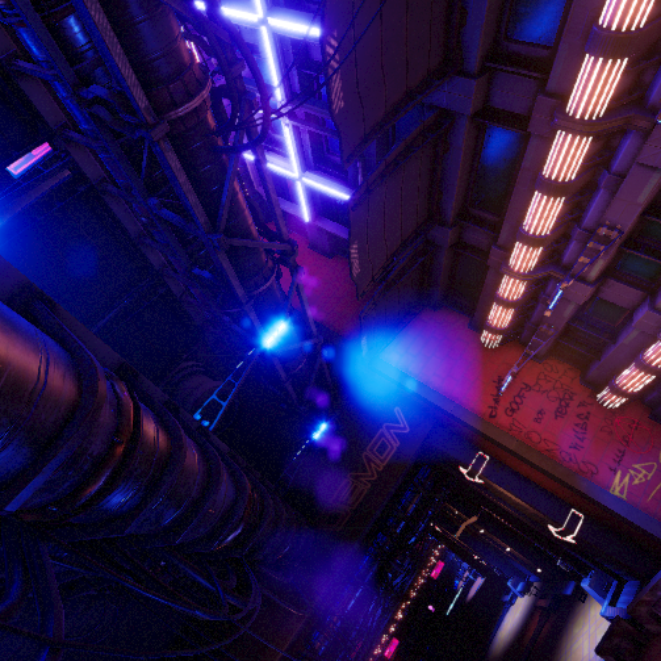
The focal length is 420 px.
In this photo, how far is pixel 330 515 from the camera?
55.4 feet

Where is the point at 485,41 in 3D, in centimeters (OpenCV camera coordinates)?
(353, -661, 1011)

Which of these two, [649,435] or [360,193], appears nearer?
[360,193]

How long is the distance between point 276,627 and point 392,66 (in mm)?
17868

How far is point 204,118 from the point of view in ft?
25.6

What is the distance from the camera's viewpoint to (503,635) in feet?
88.3

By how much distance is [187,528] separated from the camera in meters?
6.55

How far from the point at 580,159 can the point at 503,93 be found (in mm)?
2556

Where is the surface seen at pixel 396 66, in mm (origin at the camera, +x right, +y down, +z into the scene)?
(1383, -5638, 9346)

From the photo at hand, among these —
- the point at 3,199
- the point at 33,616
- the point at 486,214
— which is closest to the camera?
the point at 33,616

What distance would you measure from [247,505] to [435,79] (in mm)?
11071

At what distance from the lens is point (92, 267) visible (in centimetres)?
1258

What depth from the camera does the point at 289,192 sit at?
68.4 ft

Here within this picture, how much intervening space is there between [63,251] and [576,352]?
1808cm

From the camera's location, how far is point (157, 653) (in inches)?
150

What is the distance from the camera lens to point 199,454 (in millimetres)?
7005

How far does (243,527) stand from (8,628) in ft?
21.0

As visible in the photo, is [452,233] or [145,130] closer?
[145,130]

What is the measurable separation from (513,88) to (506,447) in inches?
453

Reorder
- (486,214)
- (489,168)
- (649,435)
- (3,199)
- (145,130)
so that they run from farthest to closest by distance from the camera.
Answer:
(649,435) > (486,214) > (489,168) > (3,199) > (145,130)

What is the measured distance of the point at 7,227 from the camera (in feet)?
33.8

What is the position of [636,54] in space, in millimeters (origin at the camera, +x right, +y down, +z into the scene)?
(5822, -5244, 8497)
